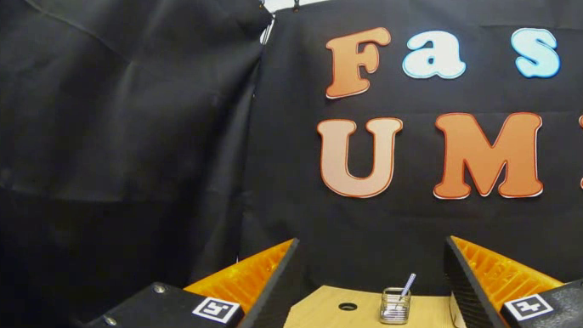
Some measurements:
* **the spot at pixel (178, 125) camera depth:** 778mm
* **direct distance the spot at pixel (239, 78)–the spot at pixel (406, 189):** 777mm
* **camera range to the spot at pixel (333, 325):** 588mm
